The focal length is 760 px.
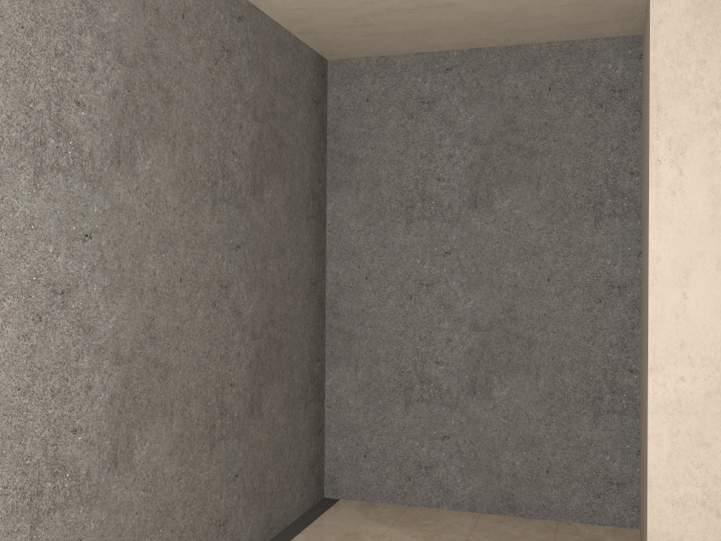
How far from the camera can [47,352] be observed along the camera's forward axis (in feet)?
7.27

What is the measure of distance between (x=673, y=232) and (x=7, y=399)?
245 centimetres

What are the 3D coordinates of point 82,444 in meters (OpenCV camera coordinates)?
(-0.86, 0.54, 2.36)

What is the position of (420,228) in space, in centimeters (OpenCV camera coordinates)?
(33, -23, 417)

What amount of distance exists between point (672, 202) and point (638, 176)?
2.73 feet

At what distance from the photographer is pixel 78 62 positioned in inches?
91.8

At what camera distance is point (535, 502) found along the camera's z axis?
3964 millimetres

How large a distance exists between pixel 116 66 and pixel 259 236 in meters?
1.19

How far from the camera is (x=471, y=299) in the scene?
408cm

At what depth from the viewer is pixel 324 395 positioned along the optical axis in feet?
14.2

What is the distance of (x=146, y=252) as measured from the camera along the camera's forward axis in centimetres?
268

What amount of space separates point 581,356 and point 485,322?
1.73ft

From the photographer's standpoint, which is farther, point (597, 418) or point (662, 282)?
point (597, 418)

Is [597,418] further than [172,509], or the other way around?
[597,418]

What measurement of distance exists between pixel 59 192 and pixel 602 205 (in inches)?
105

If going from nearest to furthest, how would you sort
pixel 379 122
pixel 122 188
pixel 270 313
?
pixel 122 188, pixel 270 313, pixel 379 122

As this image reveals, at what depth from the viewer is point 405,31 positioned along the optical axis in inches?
150

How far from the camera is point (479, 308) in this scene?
406 centimetres

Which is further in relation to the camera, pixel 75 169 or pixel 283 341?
pixel 283 341

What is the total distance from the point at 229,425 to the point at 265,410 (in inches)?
13.9

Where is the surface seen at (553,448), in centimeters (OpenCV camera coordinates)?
(101, 92, 394)

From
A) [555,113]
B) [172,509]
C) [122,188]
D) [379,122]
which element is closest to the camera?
[122,188]

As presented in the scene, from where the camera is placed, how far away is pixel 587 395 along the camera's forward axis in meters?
3.88
